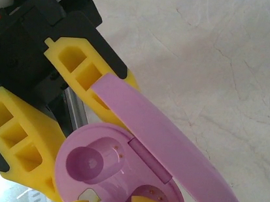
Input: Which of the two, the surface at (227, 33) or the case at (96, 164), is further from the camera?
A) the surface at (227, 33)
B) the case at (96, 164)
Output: A
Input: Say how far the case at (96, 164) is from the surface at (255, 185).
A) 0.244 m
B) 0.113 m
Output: A
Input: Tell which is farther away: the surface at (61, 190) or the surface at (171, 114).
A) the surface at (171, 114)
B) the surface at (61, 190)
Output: A
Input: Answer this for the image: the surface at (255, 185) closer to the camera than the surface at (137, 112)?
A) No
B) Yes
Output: A
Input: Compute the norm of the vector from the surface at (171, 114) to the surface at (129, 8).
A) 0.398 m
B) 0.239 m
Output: B
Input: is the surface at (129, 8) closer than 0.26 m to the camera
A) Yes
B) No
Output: B
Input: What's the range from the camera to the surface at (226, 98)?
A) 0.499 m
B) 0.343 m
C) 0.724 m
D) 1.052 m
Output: B
